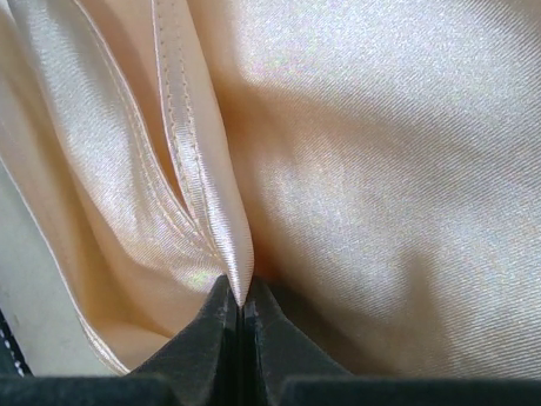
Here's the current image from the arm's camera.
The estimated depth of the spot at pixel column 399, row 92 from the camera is 11.0 centimetres.
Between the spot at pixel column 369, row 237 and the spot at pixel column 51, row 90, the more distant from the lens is the spot at pixel column 51, row 90.
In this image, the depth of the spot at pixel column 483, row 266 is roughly 10.4 centimetres.
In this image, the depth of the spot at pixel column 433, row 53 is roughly 10.4 centimetres.
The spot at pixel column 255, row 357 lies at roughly 8.6 centimetres from the camera.
